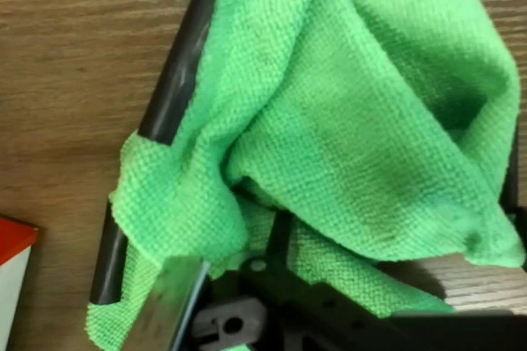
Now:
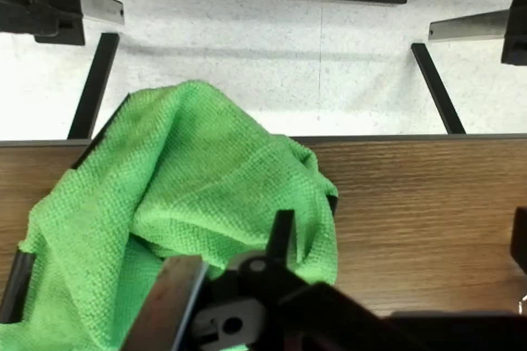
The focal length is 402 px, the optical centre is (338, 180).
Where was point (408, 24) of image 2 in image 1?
out of view
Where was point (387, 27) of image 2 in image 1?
out of view
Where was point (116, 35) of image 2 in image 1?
out of view
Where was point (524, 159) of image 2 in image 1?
out of view
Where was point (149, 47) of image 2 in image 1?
out of view
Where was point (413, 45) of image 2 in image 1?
out of view
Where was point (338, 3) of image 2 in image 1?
out of view
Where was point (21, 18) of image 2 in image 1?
out of view
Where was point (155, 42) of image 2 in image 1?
out of view
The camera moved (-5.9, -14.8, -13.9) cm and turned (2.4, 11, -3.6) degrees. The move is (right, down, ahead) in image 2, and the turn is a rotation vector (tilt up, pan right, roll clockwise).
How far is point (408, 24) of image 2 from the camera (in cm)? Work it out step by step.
In image 1: out of view, so can't triangulate
Depth by eye ≈ 91.2 cm
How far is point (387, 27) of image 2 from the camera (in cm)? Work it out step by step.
In image 1: out of view, so can't triangulate
Depth by eye ≈ 90.5 cm
